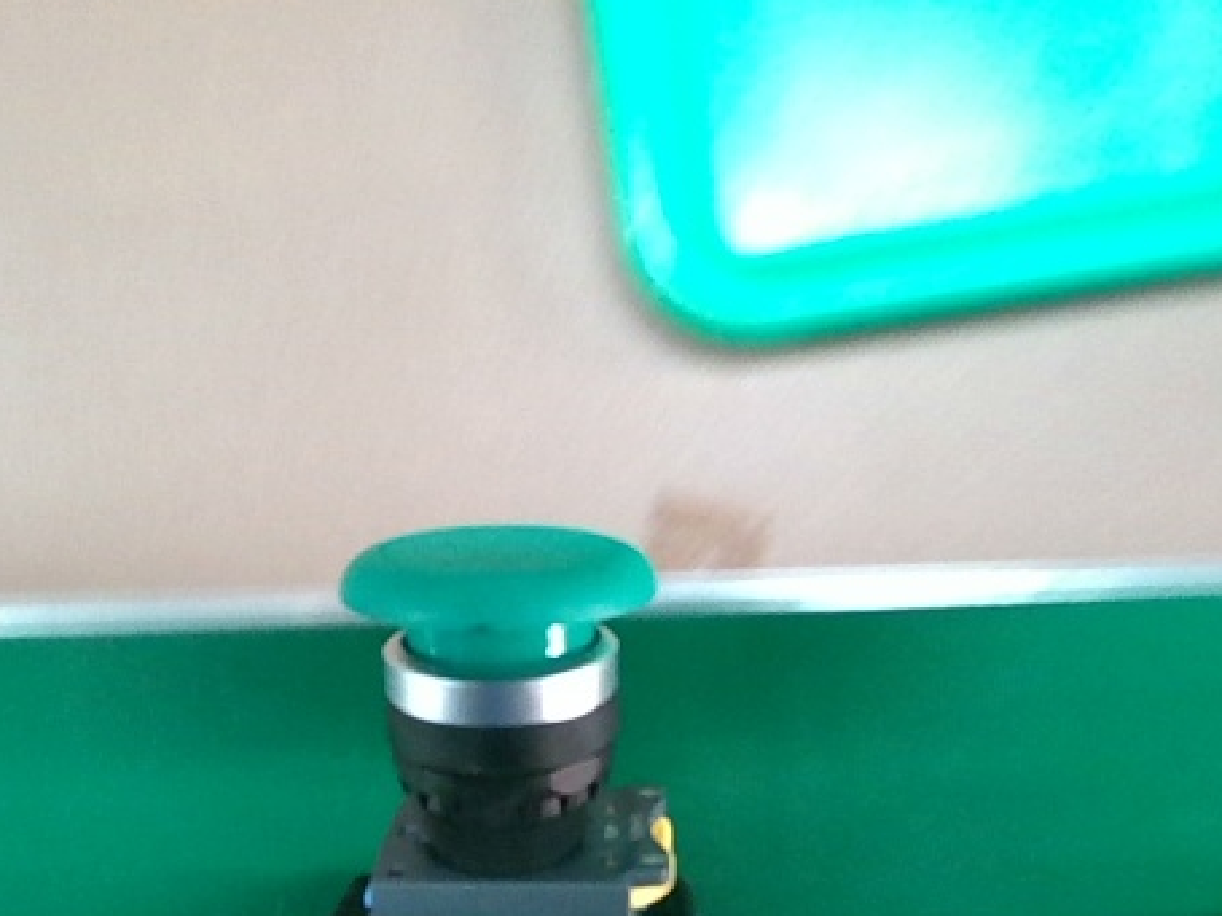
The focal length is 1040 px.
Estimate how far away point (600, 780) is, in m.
0.133
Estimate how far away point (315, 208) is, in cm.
25.2
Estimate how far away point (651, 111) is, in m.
0.221
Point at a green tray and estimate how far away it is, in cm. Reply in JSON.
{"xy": [989, 807], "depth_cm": 18.1}
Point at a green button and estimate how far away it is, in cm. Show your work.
Pixel: (487, 600)
Edges: (347, 601), (645, 601)
Size in the image = 645 − 347 = 298 px
Real size ≈ 3.6 cm
Distance from the camera = focal length × real size ÷ size in the image = 1040 × 3.6 ÷ 298 = 12.6 cm
